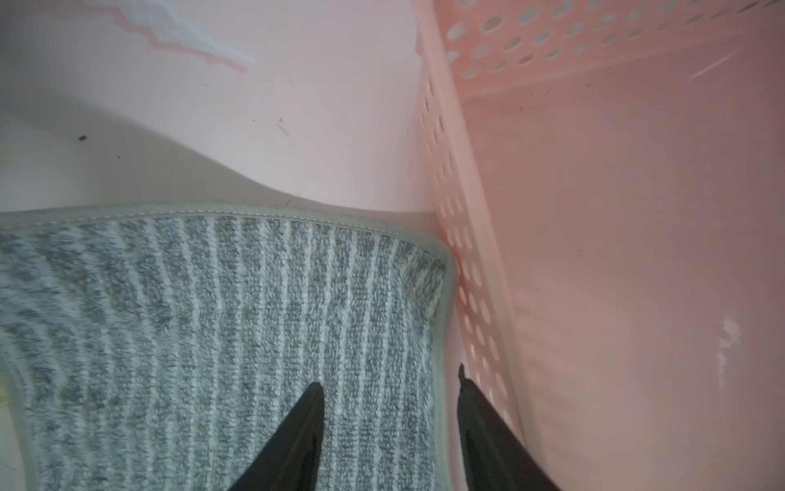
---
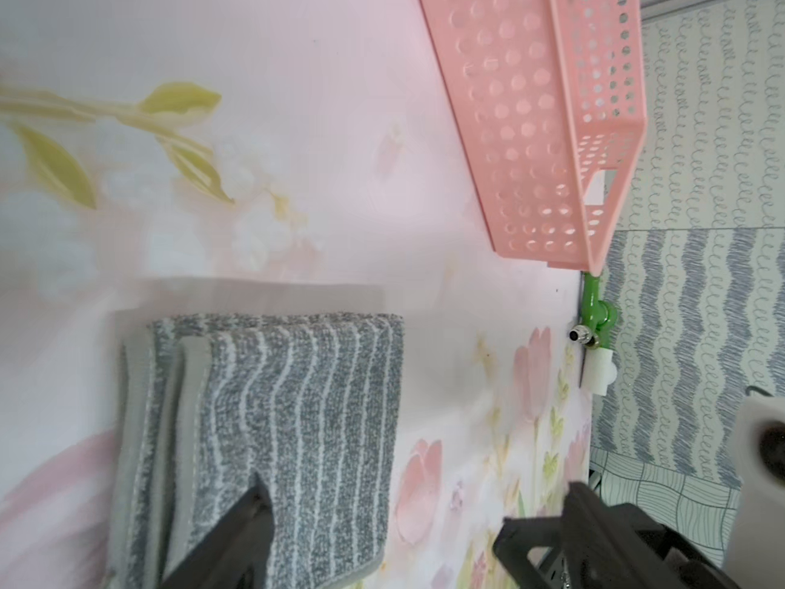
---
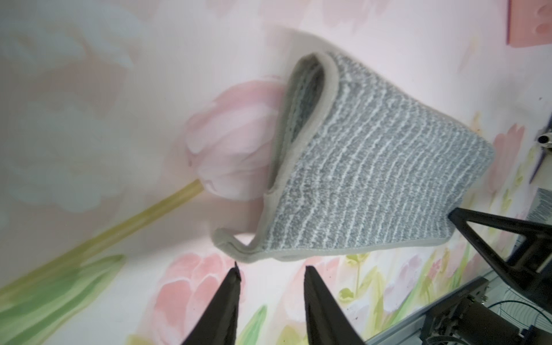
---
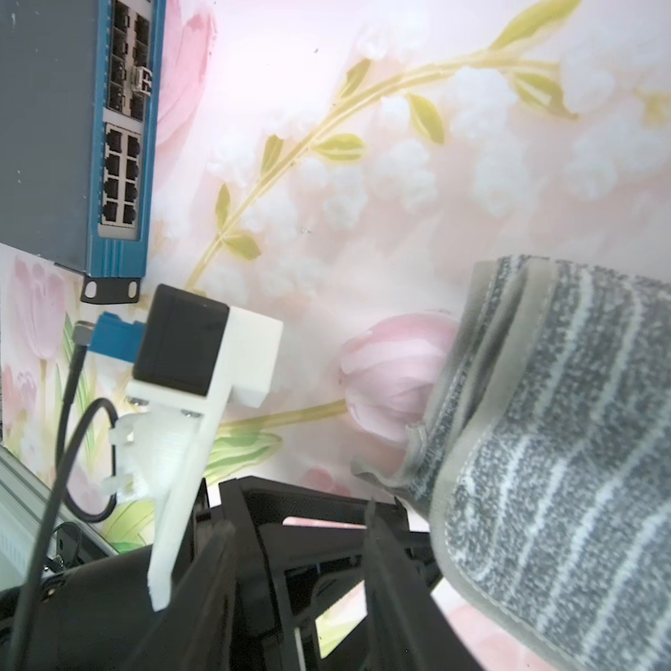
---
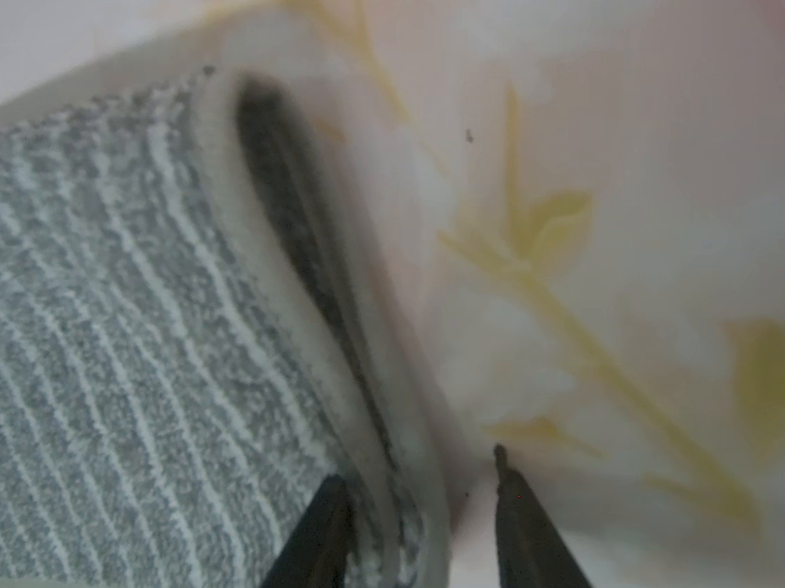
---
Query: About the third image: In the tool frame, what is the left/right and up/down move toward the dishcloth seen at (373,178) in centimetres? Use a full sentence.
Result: The lateral and vertical move bringing the gripper in line with the dishcloth seen at (373,178) is 6.5 centimeters to the right and 2.5 centimeters up.
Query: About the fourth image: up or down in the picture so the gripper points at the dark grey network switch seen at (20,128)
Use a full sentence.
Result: To be aimed dead at the dark grey network switch seen at (20,128), I should move in my camera view up.
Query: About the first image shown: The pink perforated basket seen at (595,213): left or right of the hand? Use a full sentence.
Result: To center on the pink perforated basket seen at (595,213), the arm must translate right.
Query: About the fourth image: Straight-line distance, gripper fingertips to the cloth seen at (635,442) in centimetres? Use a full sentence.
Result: The separation between the fingertips and the cloth seen at (635,442) measures 11.9 centimeters.
